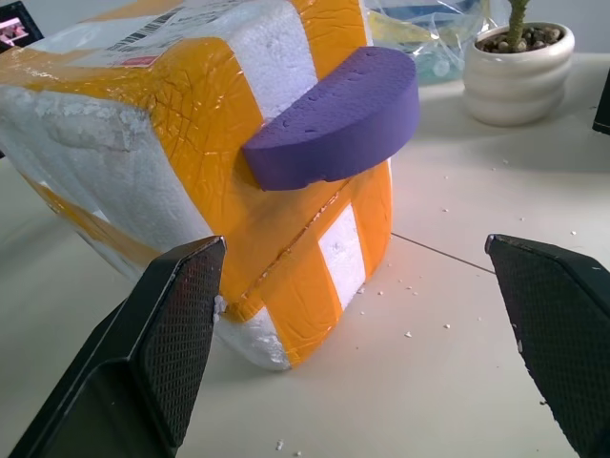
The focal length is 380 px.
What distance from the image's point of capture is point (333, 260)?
0.236 m

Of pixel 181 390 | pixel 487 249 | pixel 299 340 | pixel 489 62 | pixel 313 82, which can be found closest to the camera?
pixel 181 390

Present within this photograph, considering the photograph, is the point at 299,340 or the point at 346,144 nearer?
the point at 346,144

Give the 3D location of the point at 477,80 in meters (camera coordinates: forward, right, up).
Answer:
(0.383, 0.182, 0.152)

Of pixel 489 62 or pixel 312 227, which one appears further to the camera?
pixel 489 62

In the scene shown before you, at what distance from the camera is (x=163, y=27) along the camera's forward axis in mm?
153

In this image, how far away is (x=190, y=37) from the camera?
0.127 meters

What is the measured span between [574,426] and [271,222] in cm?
12.8

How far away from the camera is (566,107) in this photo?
385 mm

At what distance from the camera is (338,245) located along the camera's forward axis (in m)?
0.237

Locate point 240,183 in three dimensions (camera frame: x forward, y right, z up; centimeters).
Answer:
(14.3, -2.2, 1.7)

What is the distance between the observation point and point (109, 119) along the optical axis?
0.113 meters

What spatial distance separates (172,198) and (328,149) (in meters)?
0.055

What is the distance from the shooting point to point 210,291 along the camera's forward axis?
0.090 meters

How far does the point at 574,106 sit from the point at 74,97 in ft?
1.472

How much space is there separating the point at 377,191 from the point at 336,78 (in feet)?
0.362

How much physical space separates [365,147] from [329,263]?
0.112 meters

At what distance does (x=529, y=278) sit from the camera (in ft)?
0.270

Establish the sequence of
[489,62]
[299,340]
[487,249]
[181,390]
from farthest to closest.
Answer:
1. [489,62]
2. [299,340]
3. [487,249]
4. [181,390]

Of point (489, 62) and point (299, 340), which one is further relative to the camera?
point (489, 62)

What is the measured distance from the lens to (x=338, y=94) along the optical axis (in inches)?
5.85

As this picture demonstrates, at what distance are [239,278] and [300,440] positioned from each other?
11.7cm

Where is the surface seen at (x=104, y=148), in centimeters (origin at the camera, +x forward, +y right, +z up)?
(12.1, -6.3, 2.6)
